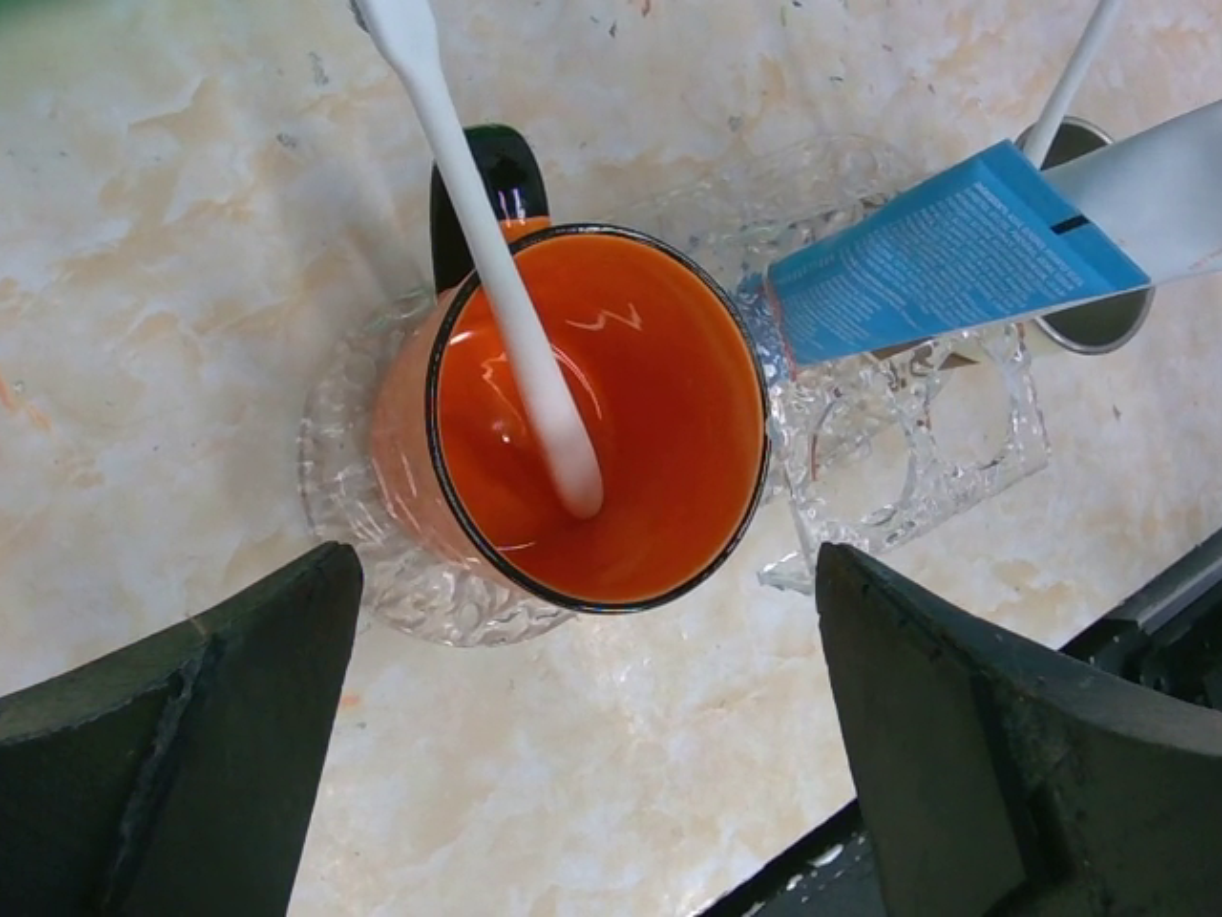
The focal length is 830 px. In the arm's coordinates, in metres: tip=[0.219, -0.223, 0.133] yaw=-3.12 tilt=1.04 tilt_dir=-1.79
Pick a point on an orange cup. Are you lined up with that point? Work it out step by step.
Orange cup: at (659, 383)
Where the gripper would land if it went straight down: (528, 564)
Offset right in the picture ≈ 0.047 m
Offset up in the picture ≈ 0.050 m
Picture right, in the arm's axes = (cos(yaw), sin(yaw)) = (cos(-3.12), sin(-3.12)) = (-1.000, -0.022)
Picture up, in the arm's axes = (-sin(yaw), cos(yaw)) = (0.022, -1.000)
Move = offset right * picture right + offset up * picture up = 0.047 * (-1.000, -0.022) + 0.050 * (0.022, -1.000) = (-0.046, -0.051) m
Goal = tip + move = (0.219, -0.223) + (-0.046, -0.051) = (0.173, -0.274) m
Length of the move = sqrt((-0.046)^2 + (-0.051)^2) = 0.069 m
Lined up (within 0.02 m)? 0.069 >= 0.02, so no
